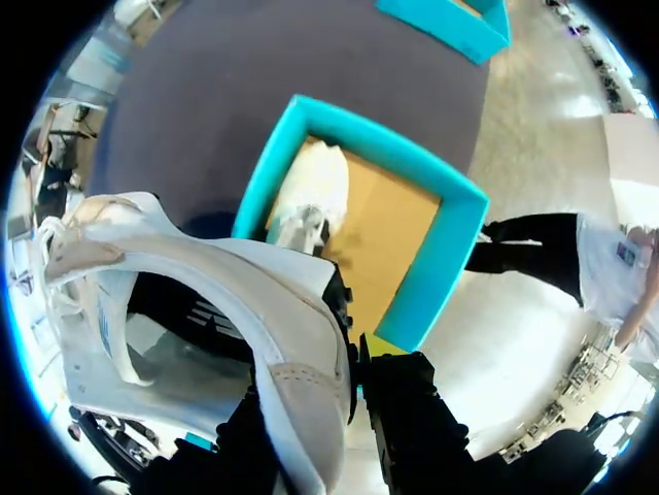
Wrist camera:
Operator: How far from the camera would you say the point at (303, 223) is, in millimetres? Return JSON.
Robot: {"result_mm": 271}
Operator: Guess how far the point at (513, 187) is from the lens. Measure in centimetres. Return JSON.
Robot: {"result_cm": 125.1}
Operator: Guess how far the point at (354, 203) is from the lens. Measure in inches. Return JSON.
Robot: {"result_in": 14.6}
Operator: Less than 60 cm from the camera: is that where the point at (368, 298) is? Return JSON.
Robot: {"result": true}
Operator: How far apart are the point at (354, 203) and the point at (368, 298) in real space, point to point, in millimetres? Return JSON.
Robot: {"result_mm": 182}
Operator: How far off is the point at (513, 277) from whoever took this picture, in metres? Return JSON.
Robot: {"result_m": 1.468}
